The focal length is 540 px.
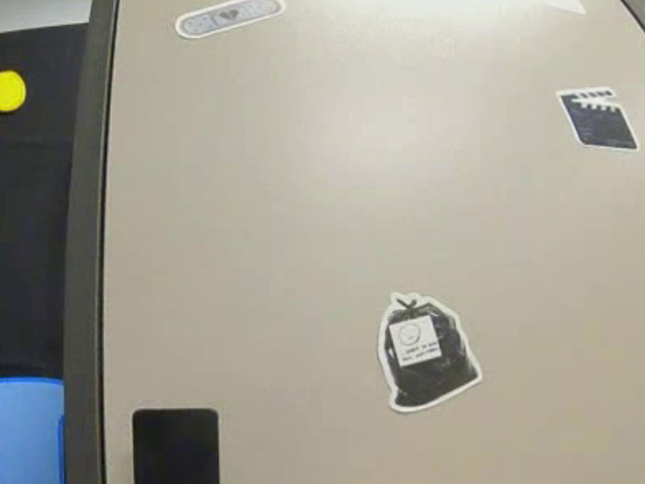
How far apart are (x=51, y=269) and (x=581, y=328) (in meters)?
0.62

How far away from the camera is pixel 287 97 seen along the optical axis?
0.25 metres

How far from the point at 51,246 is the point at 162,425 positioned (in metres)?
0.55

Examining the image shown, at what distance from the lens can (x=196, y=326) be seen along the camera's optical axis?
0.20m

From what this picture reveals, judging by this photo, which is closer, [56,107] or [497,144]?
[497,144]

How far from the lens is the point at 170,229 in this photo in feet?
0.72

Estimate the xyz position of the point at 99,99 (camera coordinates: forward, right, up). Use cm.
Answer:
(24.4, -10.8, 8.6)

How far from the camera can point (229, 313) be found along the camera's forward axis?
20.8cm

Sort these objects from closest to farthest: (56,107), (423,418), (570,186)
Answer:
(423,418)
(570,186)
(56,107)

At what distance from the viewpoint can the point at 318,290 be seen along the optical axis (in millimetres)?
215

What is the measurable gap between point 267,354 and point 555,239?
5.78 inches

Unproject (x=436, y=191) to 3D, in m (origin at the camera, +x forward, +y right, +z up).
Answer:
(0.237, 0.053, 0.027)

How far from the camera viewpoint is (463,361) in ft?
0.69

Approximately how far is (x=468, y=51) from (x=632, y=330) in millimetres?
182

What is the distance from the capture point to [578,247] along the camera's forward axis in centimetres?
23.4

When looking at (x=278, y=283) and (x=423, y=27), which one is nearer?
(x=278, y=283)

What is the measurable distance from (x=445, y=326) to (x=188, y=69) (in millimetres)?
187

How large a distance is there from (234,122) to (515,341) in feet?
0.55

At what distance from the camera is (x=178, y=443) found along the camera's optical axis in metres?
0.18

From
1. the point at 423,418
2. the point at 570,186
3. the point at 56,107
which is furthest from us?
the point at 56,107

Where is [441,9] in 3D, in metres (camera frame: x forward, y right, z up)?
(0.287, 0.079, 0.160)

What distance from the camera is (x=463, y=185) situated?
0.24 m

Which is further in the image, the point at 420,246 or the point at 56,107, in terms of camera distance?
the point at 56,107
